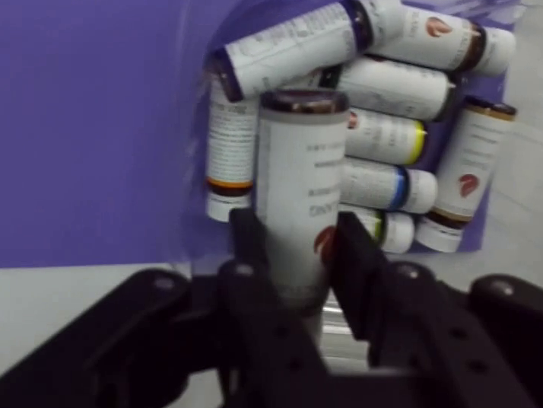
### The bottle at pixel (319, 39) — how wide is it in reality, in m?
0.022 meters

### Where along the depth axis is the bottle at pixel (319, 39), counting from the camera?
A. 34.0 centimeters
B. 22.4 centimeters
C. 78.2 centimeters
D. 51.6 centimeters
B. 22.4 centimeters

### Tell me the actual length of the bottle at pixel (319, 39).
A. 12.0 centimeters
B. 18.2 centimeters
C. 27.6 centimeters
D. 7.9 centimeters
D. 7.9 centimeters

